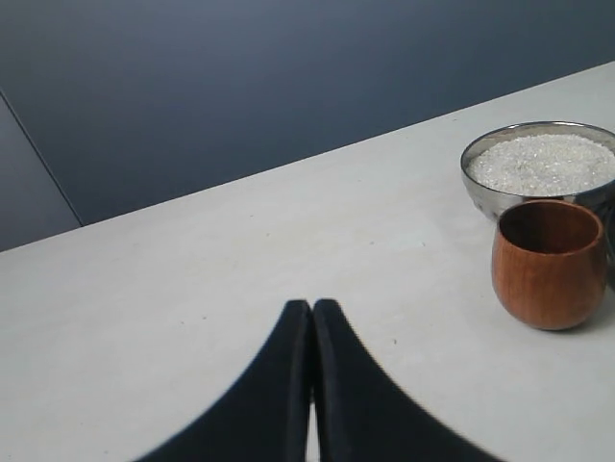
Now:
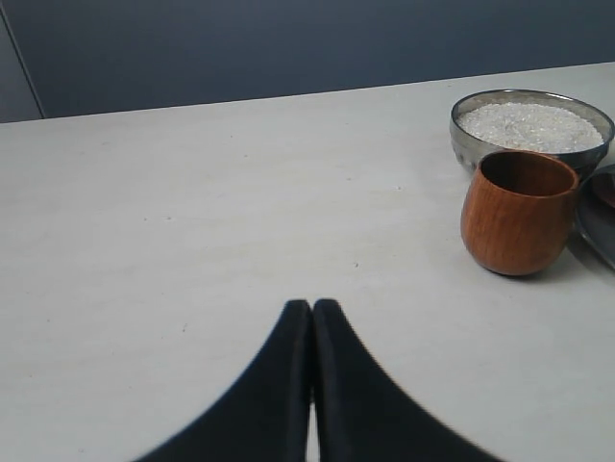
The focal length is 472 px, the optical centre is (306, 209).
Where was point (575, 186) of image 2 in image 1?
[600, 234]
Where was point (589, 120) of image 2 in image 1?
[604, 144]
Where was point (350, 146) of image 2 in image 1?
[367, 206]
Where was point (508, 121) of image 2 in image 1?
[521, 161]
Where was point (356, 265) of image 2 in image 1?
[394, 341]
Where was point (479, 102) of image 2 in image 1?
[488, 141]
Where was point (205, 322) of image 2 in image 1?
hidden
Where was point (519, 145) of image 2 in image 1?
[536, 189]
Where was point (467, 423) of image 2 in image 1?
out of view
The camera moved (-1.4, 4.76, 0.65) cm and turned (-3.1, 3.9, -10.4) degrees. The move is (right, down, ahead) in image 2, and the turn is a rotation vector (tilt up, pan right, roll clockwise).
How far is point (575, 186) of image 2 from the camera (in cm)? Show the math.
In image 1: (600, 234)
Lens distortion: small
Without the rotation = (600, 234) rotated by (3.1, -3.9, 10.4) degrees = (550, 256)
Disparity in y = 256 - 186 = 70 px
Pixels from centre = 256 - 209 = 47 px
Depth = (focal length × move down - pixels from centre × move ahead) / disparity = (472 × 4.76 - 47 × 0.65) / 70 = (2246.72 - 30.55) / 70 = 2216.17 / 70 = 31.7 cm
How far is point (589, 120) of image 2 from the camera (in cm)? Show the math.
In image 1: (604, 144)
Lens distortion: small
Without the rotation = (604, 144) rotated by (3.1, -3.9, 10.4) degrees = (571, 171)
Disparity in y = 171 - 120 = 51 px
Pixels from centre = 171 - 209 = -38 px
Depth = (focal length × move down - pixels from centre × move ahead) / disparity = (472 × 4.76 - (-38) × 0.65) / 51 = (2246.72 - (-24.7)) / 51 = 2271.42 / 51 = 44.5 cm
